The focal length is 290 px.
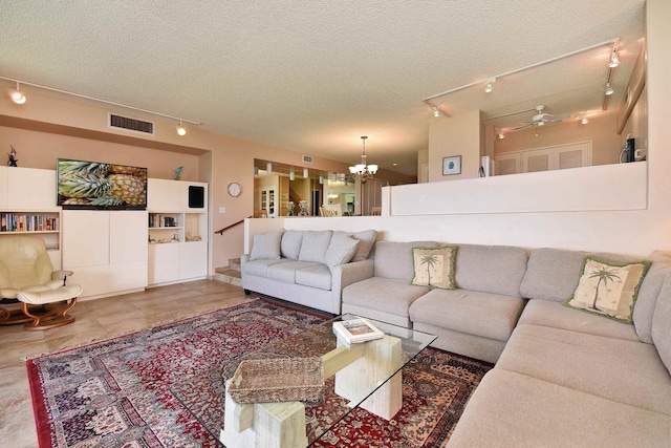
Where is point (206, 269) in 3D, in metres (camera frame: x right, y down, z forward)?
(-2.44, 0.85, 5.47)

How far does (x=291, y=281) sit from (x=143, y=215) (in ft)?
9.16

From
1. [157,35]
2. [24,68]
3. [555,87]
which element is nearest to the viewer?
[157,35]

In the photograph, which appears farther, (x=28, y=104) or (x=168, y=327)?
(x=28, y=104)

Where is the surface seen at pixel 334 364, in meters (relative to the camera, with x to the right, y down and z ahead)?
(0.00, 0.77, 1.59)

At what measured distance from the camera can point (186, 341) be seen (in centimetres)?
265

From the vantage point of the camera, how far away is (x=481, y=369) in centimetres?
210

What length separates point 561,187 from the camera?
2.76 m

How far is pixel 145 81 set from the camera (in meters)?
3.39

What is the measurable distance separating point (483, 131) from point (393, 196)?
2254 millimetres

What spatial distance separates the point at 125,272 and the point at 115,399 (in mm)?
3122

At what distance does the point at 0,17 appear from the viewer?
2314 mm

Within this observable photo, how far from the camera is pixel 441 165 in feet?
15.7

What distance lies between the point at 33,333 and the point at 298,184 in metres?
9.21

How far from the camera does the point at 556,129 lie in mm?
5391

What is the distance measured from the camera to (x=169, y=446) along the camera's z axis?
4.67 ft

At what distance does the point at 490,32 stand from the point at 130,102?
173 inches

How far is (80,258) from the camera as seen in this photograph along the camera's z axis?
156 inches

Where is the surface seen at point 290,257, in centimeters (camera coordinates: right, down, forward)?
(-68, 51, 441)

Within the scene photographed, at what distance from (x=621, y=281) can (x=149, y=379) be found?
131 inches

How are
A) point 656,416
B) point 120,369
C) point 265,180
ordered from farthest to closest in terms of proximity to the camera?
point 265,180 → point 120,369 → point 656,416

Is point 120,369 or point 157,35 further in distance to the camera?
point 157,35

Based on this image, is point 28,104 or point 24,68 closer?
point 24,68
